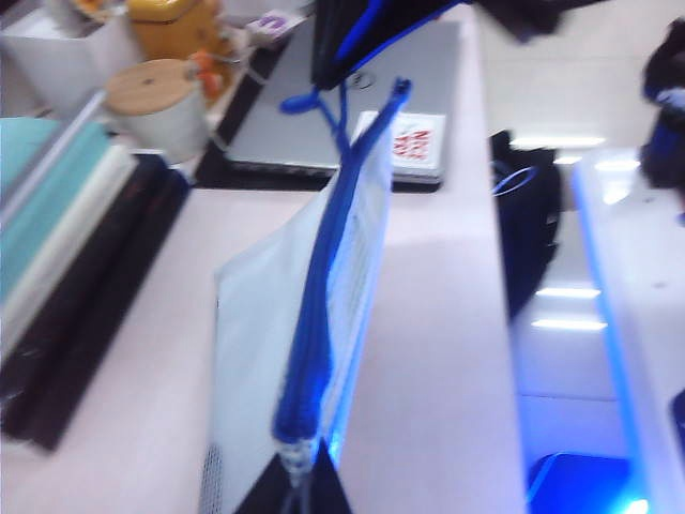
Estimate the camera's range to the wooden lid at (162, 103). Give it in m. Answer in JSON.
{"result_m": 0.495}

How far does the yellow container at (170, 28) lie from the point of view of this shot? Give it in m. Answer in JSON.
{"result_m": 0.539}

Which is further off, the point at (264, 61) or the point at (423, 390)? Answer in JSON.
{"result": "point at (264, 61)"}

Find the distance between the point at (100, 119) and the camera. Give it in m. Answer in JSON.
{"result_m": 0.504}

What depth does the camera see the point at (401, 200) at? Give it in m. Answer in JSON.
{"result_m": 0.476}

